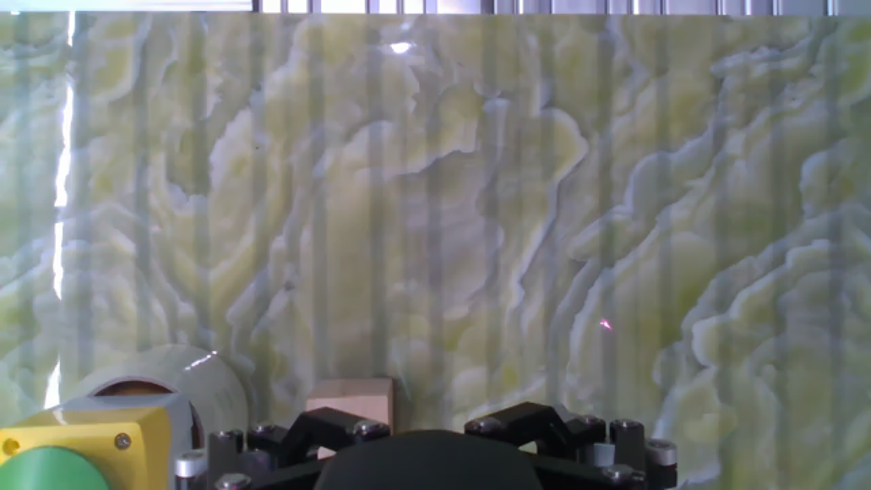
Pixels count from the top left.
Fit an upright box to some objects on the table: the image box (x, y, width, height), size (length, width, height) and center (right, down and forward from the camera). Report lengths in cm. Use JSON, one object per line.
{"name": "white tape roll", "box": [75, 344, 175, 97], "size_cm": [9.3, 3.7, 5.9], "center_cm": [-16.3, 8.7, 39.8]}

